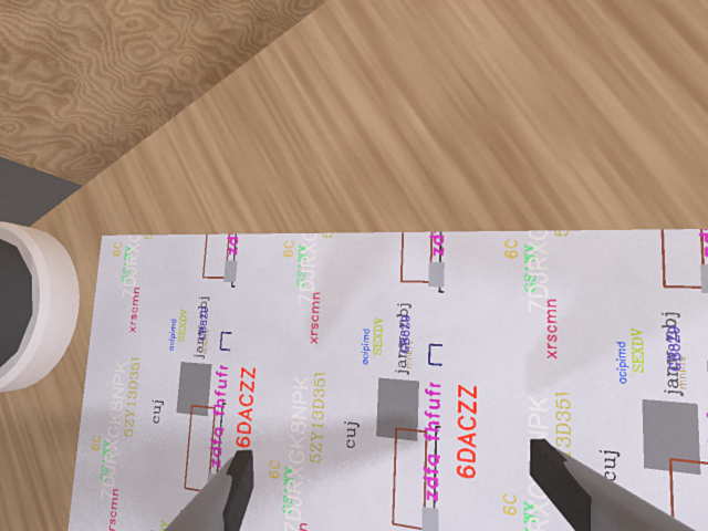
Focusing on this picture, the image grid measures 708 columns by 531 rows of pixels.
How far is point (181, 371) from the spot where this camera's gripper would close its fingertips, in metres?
0.123

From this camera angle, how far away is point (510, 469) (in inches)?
6.92

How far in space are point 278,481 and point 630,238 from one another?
0.174m

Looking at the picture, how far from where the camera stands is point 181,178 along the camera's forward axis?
0.237m

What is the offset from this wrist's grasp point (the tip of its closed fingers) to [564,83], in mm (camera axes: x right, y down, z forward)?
(74, -135, 46)

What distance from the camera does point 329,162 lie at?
21.4cm

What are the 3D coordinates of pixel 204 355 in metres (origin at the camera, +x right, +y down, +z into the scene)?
(-0.071, 0.043, 0.219)

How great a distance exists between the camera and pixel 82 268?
0.247 m

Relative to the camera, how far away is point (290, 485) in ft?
0.654

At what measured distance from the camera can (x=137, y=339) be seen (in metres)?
0.231

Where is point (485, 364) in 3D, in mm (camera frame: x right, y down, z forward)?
(52, 39, 183)

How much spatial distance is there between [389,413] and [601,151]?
13.4 cm

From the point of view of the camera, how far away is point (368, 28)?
0.714 feet

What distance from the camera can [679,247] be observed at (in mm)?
170

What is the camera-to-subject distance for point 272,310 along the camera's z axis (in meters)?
0.212

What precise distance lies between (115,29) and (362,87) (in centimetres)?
44.5

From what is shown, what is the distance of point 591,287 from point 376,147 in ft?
0.348

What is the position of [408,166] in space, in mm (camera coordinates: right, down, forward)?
(24, -43, 203)

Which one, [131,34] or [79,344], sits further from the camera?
[131,34]

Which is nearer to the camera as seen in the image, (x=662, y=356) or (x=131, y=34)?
(x=662, y=356)

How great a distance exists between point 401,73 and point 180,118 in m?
0.117

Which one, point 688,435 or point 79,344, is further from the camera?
point 79,344

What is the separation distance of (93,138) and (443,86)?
59.7 cm

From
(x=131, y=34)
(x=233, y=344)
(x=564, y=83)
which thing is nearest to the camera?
(x=564, y=83)

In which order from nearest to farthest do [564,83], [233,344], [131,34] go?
[564,83] < [233,344] < [131,34]

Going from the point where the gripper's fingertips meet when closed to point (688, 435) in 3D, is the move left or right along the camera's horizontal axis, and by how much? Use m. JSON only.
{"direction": "right", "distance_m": 0.105}
